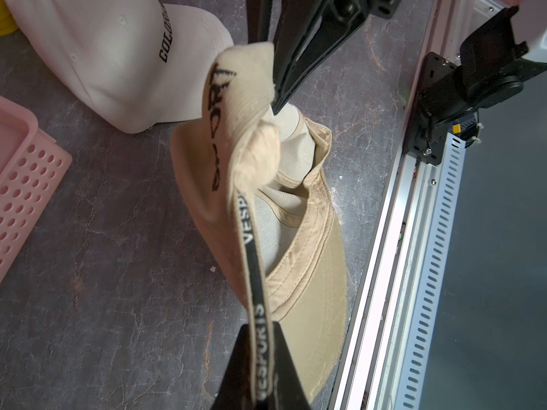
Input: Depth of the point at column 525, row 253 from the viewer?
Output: The camera is 0.442 meters from the point at column 525, row 253.
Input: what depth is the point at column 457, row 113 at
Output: It's roughly 0.371 meters from the lens.
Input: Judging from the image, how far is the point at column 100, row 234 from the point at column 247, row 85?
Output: I get 0.303 meters.
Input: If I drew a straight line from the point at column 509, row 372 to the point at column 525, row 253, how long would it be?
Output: Straight line: 0.190 meters.
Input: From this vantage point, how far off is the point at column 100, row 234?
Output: That's 0.281 meters.
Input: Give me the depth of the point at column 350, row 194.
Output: Close to 0.377 meters.
